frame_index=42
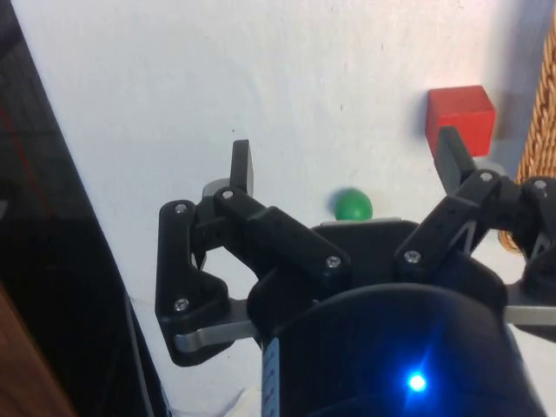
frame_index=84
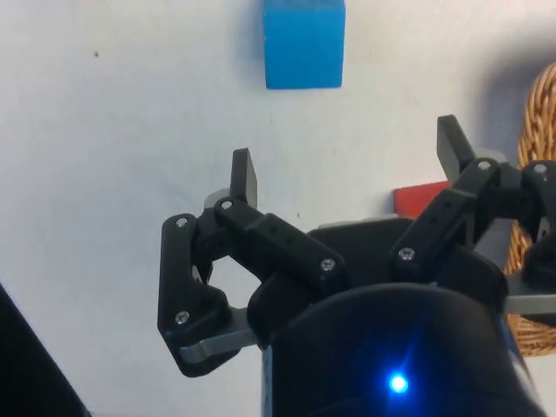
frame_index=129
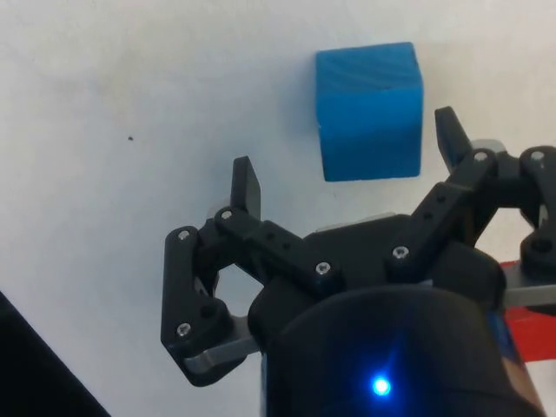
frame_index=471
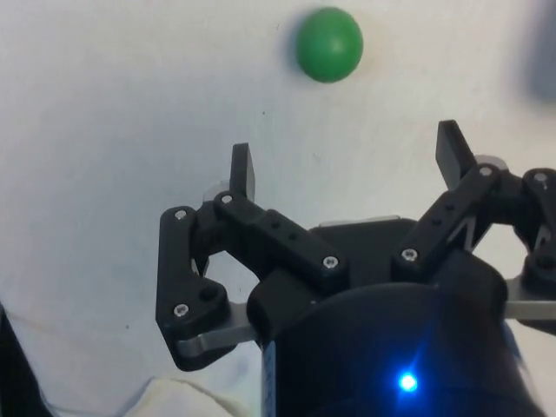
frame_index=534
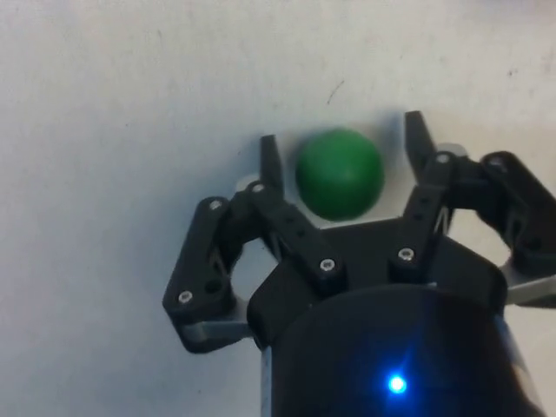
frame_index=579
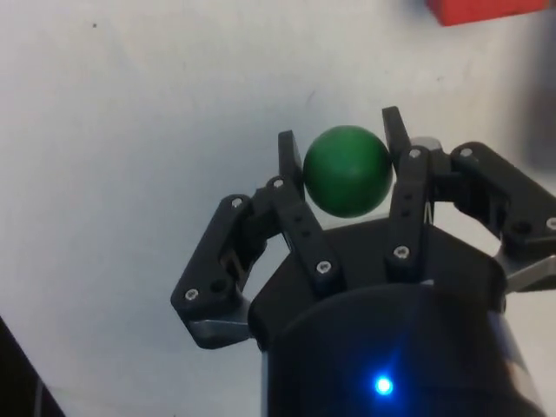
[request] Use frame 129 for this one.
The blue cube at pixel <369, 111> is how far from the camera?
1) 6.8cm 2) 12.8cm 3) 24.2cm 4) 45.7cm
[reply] 3) 24.2cm
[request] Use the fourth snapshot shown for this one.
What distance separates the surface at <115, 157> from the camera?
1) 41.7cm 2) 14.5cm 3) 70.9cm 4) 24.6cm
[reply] 1) 41.7cm
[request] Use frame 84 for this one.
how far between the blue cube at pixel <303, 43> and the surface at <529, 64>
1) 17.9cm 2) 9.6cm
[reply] 1) 17.9cm
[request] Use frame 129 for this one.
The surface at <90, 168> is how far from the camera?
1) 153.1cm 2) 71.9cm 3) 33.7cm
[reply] 3) 33.7cm
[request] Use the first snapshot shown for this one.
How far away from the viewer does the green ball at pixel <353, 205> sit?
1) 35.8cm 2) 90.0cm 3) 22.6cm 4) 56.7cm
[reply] 4) 56.7cm
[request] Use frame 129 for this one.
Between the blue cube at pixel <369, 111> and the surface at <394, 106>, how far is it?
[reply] 1.1cm.
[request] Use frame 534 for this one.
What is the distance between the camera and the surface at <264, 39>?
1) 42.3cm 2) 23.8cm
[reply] 2) 23.8cm
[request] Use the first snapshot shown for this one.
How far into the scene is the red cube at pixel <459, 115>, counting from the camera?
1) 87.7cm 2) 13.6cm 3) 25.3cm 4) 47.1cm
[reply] 4) 47.1cm
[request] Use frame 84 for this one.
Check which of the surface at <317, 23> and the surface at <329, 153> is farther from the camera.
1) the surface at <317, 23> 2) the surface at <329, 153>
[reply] 2) the surface at <329, 153>
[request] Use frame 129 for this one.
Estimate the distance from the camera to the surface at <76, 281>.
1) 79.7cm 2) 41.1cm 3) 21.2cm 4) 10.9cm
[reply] 2) 41.1cm
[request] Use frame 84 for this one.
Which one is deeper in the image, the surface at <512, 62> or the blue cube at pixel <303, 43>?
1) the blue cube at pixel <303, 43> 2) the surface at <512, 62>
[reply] 2) the surface at <512, 62>
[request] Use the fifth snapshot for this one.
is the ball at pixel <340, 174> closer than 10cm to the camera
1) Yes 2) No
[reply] 2) No
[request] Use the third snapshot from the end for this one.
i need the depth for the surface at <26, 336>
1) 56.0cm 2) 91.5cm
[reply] 1) 56.0cm
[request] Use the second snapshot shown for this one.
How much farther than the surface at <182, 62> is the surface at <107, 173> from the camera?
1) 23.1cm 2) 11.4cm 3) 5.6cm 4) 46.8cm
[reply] 3) 5.6cm
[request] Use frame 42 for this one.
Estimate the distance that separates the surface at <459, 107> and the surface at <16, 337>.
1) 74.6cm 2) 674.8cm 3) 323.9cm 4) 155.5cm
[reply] 1) 74.6cm
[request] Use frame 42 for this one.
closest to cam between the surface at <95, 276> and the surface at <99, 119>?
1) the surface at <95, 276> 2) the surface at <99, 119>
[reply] 2) the surface at <99, 119>
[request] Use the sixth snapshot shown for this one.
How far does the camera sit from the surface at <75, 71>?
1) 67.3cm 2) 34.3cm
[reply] 2) 34.3cm
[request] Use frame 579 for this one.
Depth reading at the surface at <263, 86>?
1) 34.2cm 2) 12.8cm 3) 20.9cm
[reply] 1) 34.2cm
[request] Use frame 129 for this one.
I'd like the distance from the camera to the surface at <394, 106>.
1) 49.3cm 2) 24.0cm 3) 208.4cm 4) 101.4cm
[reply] 2) 24.0cm
